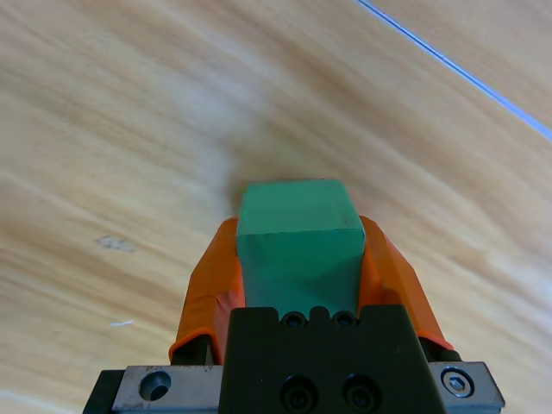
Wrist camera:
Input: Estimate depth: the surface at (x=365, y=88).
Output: 128 millimeters
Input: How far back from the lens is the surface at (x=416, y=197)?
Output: 149 millimeters
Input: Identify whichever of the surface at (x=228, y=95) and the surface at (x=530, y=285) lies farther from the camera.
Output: the surface at (x=530, y=285)
